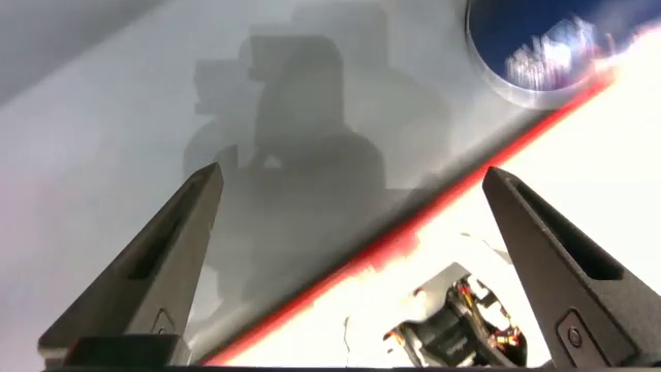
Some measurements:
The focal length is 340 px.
Q: Which of the point at [156, 234] and the point at [285, 253] is at the greater distance from the camera?
A: the point at [285, 253]
Q: Estimate depth: the point at [285, 177].
A: about 154 mm
Q: Range to the point at [387, 166]?
A: about 154 mm
Q: The point at [196, 30] is how far from the camera?
A: about 160 mm
Q: How far does the camera sit from the point at [565, 100]?
A: about 153 mm
Q: Estimate depth: the point at [155, 36].
A: about 159 mm
Q: How far apart, point to point, are the point at [156, 234] and the point at [196, 30]?
A: about 113 mm
Q: Based on this photo, what's the distance between the point at [387, 166] and the point at [285, 253]?
A: about 60 mm
